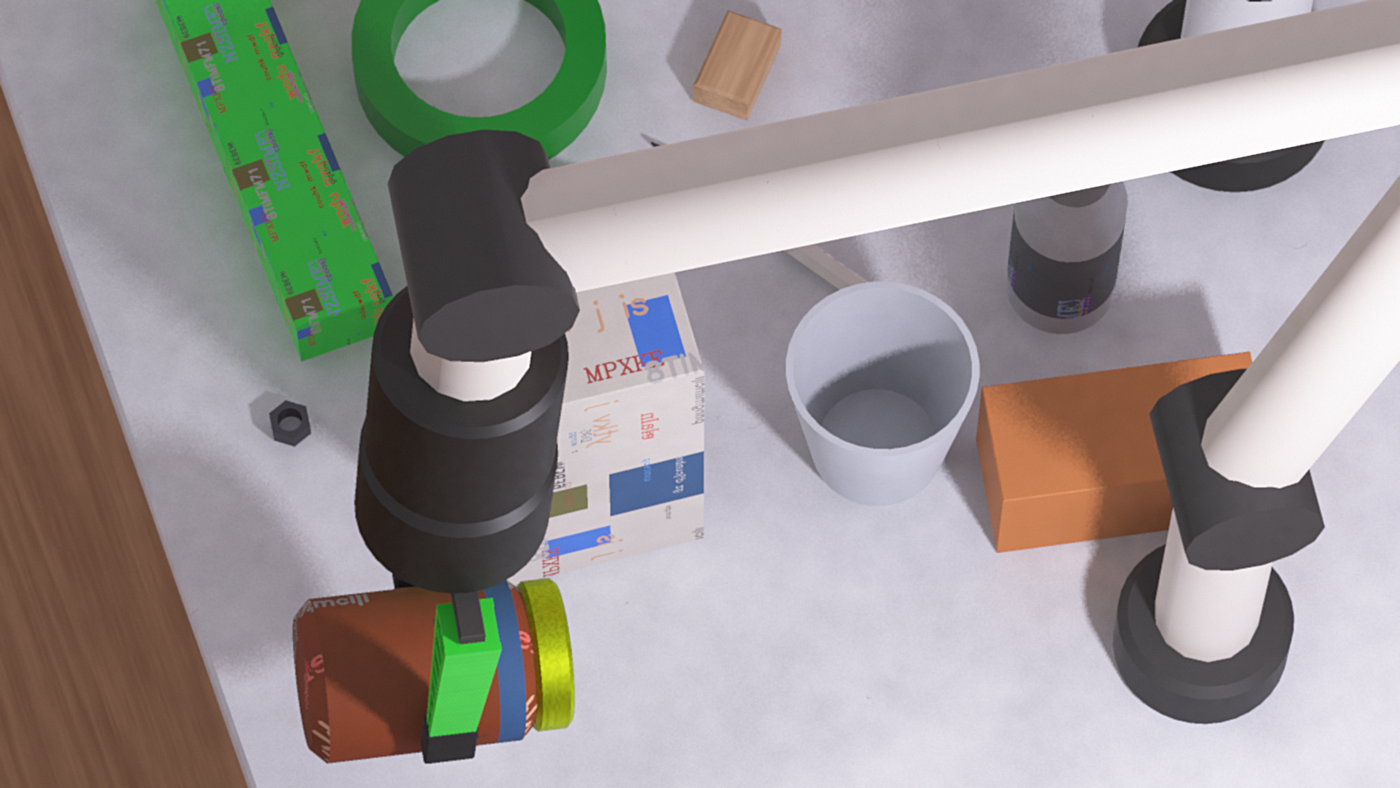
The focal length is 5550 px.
Please tell me the depth of the jar near (390,664) as seen from the camera.
(A) 1.15 meters (B) 2.13 meters
B

Looking at this photo, what's the depth of the nut near (286,412)?
(A) 4.91 meters (B) 3.39 meters (C) 2.35 meters
C

how far is it the point at (749,172) to the block near (737,65)
(A) 0.55 meters (B) 0.81 meters
A

camera to the block near (737,65) distance pls
(A) 10.21 meters (B) 4.95 meters (C) 2.41 meters
C

I wonder if the point at (130,498) is further away from the camera than the point at (602,384).
(A) Yes (B) No
A

